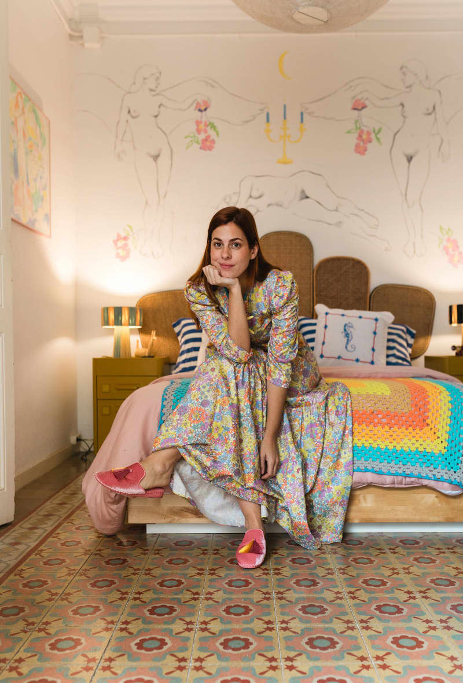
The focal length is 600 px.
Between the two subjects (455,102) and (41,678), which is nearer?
(41,678)

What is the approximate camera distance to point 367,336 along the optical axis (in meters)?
3.58

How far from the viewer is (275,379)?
2098 mm

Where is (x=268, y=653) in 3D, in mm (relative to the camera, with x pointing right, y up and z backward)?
(86, -730, -1413)

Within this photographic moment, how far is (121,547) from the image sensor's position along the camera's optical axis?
2.19 meters

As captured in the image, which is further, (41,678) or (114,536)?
(114,536)

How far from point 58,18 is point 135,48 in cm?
55

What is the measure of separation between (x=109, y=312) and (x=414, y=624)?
294 centimetres

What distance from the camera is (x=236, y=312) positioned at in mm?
2109

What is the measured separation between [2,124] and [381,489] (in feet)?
7.13

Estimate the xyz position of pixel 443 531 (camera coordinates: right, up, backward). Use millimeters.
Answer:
(833, -747, -2369)

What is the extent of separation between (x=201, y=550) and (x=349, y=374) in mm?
1186

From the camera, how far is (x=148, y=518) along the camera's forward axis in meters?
2.27

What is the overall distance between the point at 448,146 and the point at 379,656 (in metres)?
3.81

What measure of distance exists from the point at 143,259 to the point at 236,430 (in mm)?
2560

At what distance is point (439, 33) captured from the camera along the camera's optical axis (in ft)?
14.1

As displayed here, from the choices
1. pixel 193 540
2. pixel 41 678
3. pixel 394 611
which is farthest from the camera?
pixel 193 540

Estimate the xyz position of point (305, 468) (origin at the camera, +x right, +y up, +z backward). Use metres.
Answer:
(0.27, -0.46, -2.21)

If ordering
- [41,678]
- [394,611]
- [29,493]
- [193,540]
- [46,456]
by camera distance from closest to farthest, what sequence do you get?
[41,678] < [394,611] < [193,540] < [29,493] < [46,456]

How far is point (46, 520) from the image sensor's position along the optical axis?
2576 millimetres

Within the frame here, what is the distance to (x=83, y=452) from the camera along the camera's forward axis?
433 cm

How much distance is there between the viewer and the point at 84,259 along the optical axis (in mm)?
4379

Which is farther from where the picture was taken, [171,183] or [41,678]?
[171,183]
